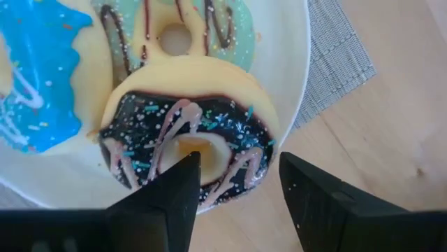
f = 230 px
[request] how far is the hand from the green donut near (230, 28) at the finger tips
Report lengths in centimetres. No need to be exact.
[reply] 7 centimetres
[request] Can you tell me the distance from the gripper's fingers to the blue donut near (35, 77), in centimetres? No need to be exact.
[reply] 9 centimetres
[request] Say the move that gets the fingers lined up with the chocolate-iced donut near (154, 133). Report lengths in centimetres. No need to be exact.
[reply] 4 centimetres to the left, then 2 centimetres up
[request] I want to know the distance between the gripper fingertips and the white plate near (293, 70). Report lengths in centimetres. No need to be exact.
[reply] 6 centimetres
